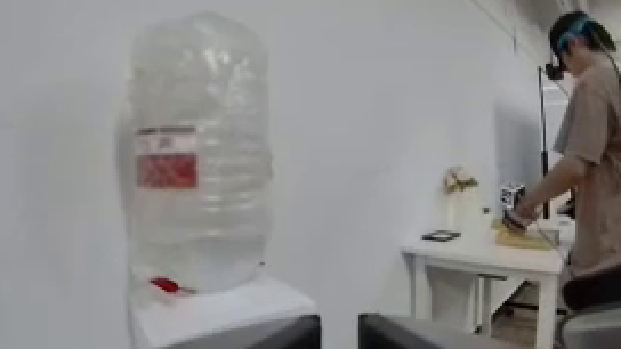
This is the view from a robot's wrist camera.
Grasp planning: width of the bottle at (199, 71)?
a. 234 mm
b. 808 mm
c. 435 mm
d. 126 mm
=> a. 234 mm
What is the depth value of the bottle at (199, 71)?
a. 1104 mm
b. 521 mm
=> b. 521 mm
